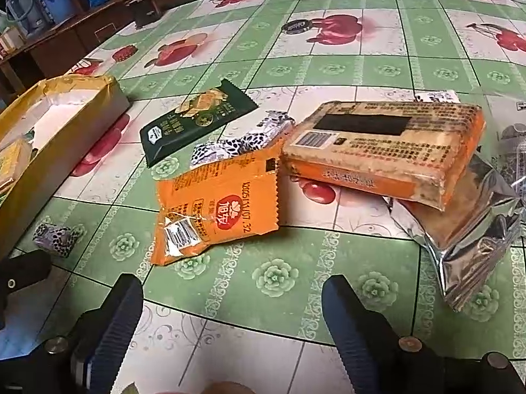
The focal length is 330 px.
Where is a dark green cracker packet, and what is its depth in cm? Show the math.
Pixel: (211, 109)
Edge pixels: (142, 145), (242, 91)
Size in pixels = sqrt((242 - 142)^2 + (145 - 91)^2) = 114 px
True size: about 9.4 cm
Depth = focal length * true size / size in pixels = 330 * 9.4 / 114 = 27.2 cm
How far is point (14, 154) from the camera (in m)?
0.274
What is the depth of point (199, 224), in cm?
17.0
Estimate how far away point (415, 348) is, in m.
0.071
